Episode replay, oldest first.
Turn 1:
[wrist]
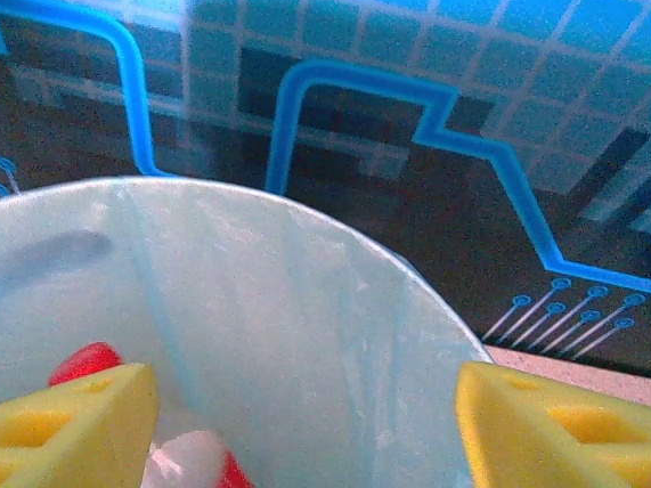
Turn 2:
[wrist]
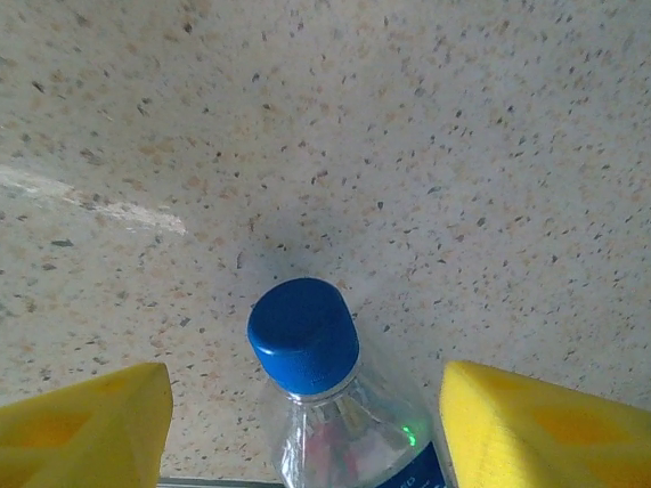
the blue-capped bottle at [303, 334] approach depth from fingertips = 1.1 inches.
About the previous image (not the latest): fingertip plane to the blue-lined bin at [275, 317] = 4.0 inches.
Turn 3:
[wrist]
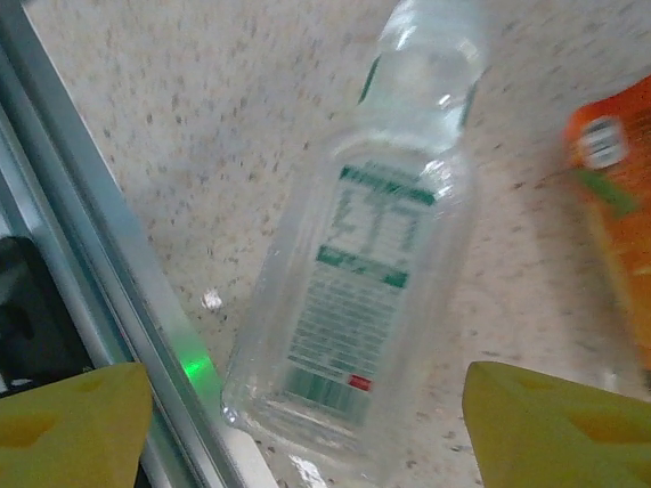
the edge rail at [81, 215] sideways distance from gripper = Left by 4.5 inches.
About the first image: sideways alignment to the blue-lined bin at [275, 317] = Left by 0.5 inches.
